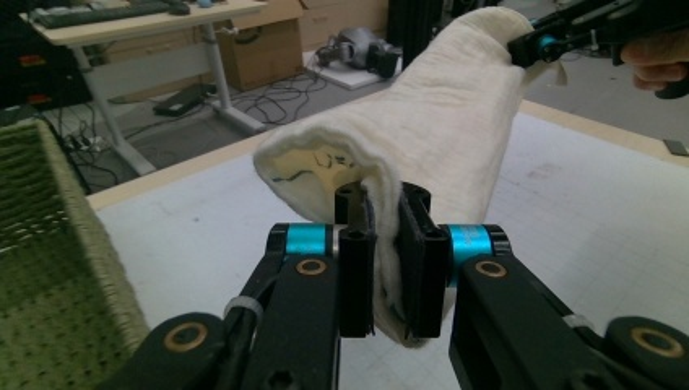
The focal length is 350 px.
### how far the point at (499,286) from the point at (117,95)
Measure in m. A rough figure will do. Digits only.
2.0

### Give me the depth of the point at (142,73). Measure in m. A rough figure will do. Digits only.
1.7

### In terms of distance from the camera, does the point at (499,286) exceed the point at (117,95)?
no

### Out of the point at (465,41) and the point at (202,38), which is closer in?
point at (465,41)

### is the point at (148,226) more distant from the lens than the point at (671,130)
no

